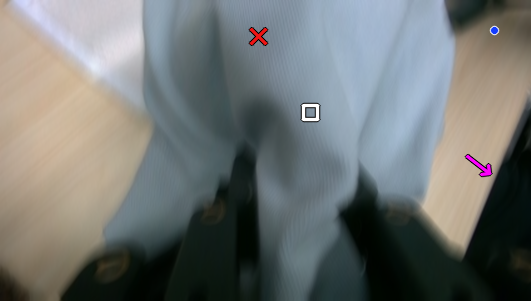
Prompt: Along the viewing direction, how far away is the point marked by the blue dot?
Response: Roughly 28.4 centimetres.

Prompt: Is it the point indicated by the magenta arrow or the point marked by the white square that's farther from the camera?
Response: The point indicated by the magenta arrow.

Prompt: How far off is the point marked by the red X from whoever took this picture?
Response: Roughly 7.9 centimetres.

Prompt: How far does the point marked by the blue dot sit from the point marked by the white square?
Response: Roughly 33.1 centimetres.

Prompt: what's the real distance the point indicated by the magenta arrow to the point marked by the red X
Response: Roughly 25.6 centimetres.

